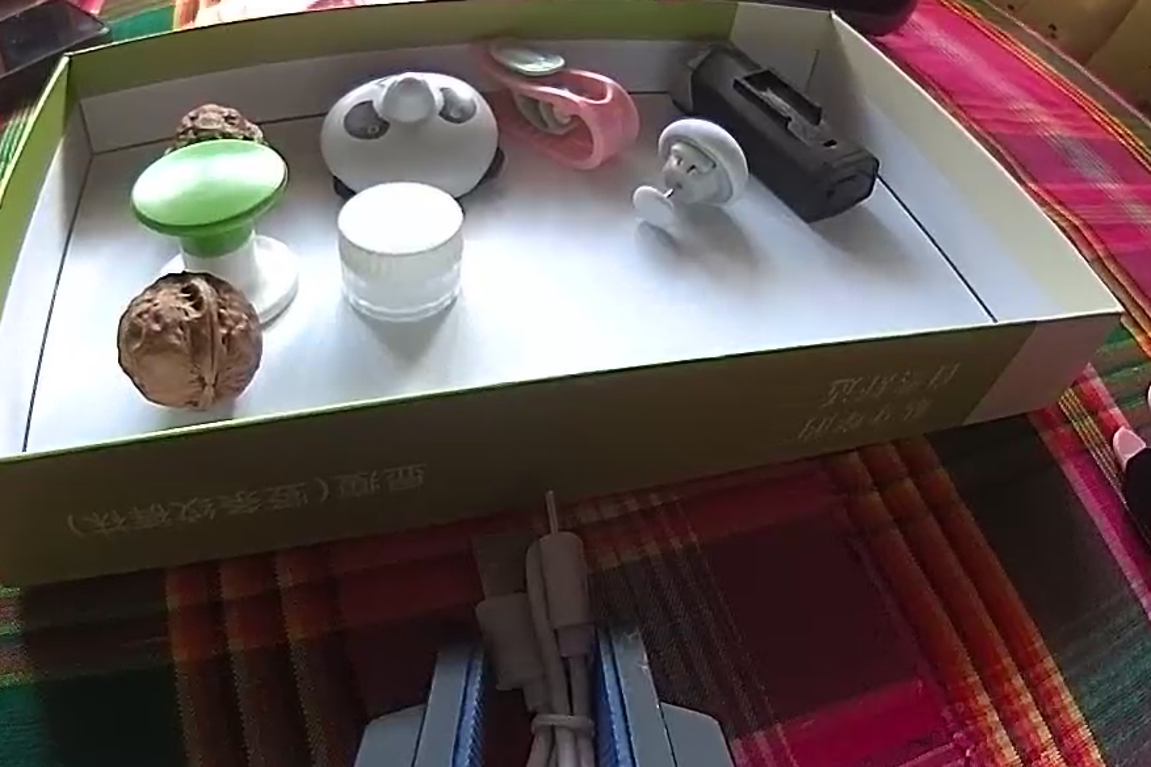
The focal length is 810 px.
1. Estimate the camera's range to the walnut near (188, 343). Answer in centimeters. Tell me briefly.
The walnut near (188, 343) is at a depth of 13.4 centimeters.
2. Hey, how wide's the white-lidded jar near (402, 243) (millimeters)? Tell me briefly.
The white-lidded jar near (402, 243) is approximately 26 millimeters in width.
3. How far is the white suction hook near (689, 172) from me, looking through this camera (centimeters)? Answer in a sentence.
The distance between the lens and the white suction hook near (689, 172) is 19.3 centimeters.
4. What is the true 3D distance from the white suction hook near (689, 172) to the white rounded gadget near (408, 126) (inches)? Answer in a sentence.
Measured in 3D, the distance from the white suction hook near (689, 172) to the white rounded gadget near (408, 126) is 2.8 inches.
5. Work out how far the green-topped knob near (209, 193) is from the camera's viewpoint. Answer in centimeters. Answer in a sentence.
The camera sees the green-topped knob near (209, 193) at a depth of 14.5 centimeters.
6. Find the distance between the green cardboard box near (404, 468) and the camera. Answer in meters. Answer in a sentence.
The distance between the lens and the green cardboard box near (404, 468) is 0.124 meters.
